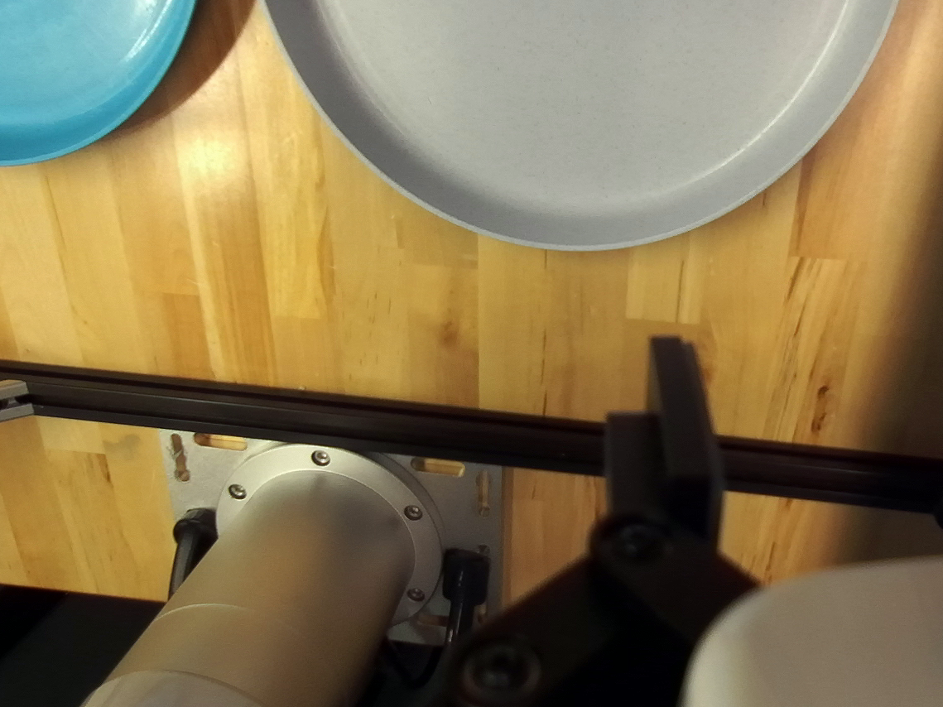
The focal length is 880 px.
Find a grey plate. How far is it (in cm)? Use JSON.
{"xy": [583, 87], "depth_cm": 36.6}
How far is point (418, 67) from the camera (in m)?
0.37
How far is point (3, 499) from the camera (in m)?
0.51
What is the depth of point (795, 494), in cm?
43.2
